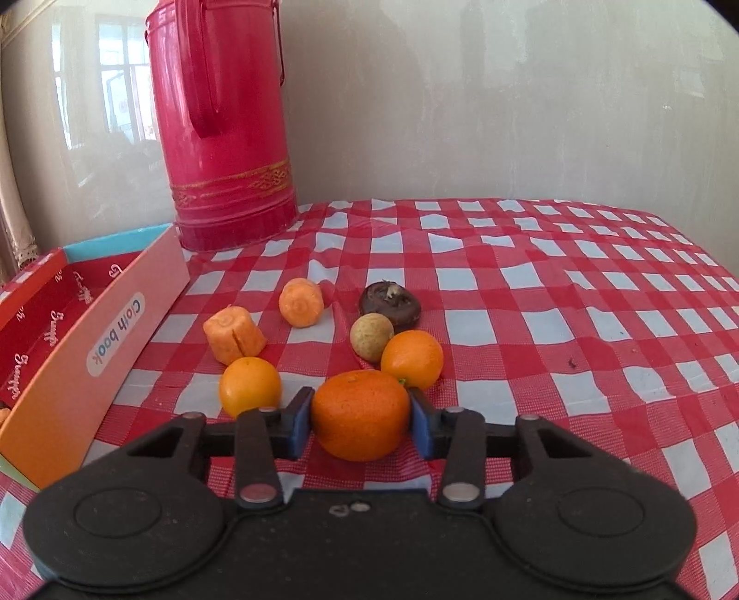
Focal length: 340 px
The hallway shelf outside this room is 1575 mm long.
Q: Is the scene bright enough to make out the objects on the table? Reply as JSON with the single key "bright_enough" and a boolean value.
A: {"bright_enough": true}
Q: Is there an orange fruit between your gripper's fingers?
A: Yes, there is.
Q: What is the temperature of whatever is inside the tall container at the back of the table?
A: I can't tell the temperature of its contents from a photo.
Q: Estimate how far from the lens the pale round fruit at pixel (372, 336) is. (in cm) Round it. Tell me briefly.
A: Around 19 centimetres.
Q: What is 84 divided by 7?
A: It's 12.
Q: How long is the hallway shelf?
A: The hallway shelf is 1575 mm long.
